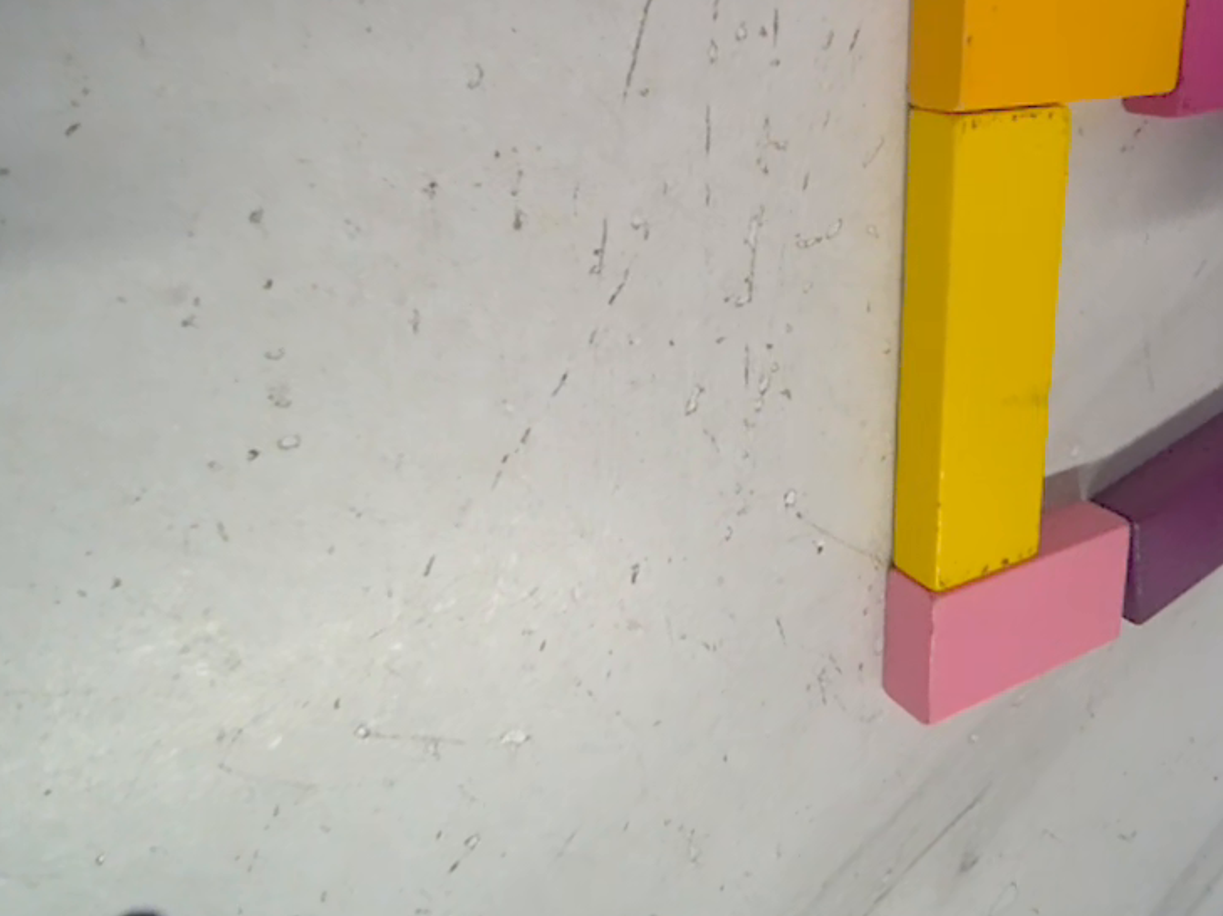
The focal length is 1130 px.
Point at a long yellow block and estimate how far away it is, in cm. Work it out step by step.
Position in the image: (982, 161)
Endpoints: (972, 579), (990, 113)
Size in the image = sqrt((990 - 972)^2 + (579 - 113)^2) = 466 px
True size: about 8.9 cm
Depth = focal length * true size / size in the image = 1130 * 8.9 / 466 = 21.6 cm
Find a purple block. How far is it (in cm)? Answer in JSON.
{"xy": [1207, 497], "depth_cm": 27.9}
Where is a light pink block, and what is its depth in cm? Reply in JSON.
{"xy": [982, 636], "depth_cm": 24.1}
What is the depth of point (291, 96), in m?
0.16
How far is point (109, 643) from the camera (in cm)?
16.0
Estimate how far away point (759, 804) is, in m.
0.24
